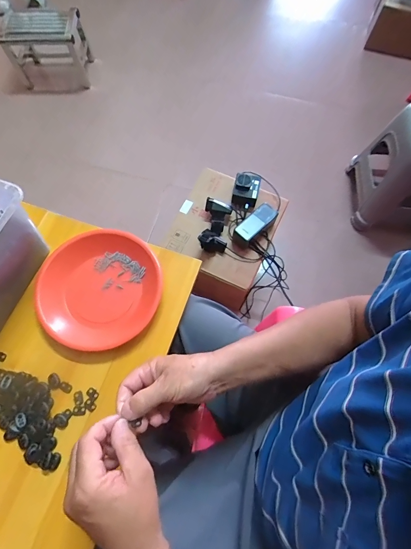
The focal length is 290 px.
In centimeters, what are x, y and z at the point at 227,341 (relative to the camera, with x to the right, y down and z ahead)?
(3.8, 11.7, 51.3)

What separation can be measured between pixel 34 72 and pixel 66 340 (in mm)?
1478

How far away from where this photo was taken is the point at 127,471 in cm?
29.6

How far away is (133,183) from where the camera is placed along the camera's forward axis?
4.220 ft

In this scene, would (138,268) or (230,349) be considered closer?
(230,349)

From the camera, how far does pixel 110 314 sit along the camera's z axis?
0.474 meters

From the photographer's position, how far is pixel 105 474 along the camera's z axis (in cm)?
28.3

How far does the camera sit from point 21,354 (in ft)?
1.488

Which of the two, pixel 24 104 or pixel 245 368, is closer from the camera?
pixel 245 368

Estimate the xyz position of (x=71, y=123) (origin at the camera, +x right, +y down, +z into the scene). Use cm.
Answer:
(-64.4, -72.4, 141.4)

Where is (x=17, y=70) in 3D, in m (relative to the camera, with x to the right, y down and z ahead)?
(-0.821, -0.893, 1.290)

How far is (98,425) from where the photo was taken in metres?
0.315

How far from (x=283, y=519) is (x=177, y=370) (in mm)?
216

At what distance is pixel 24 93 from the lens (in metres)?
1.361

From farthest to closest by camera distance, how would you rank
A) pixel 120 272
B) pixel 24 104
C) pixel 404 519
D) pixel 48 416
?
1. pixel 24 104
2. pixel 120 272
3. pixel 48 416
4. pixel 404 519

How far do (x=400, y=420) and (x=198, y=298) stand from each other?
0.350 metres

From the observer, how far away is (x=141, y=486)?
0.945ft

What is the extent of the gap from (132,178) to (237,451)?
1.123 meters

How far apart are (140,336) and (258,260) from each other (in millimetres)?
434

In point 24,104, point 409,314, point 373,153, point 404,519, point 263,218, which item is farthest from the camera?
point 24,104

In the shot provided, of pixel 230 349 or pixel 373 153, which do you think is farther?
pixel 373 153

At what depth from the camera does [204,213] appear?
84.4 centimetres

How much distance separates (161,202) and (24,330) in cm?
91.1
